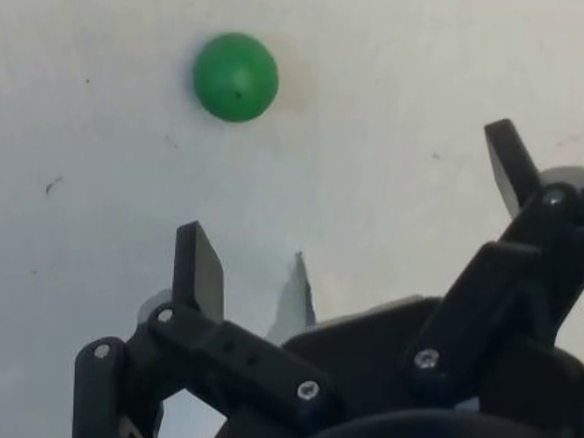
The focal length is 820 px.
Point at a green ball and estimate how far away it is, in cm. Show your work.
Position in the image: (234, 69)
Edges: (205, 47), (265, 108)
Size in pixels = √((265 − 205)² + (108 − 47)²) = 86 px
Real size ≈ 4.2 cm
Depth = focal length × real size / size in pixels = 820 × 4.2 / 86 = 40.0 cm
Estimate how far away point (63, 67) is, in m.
0.444
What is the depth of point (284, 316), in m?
0.554
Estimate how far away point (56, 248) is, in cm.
52.2
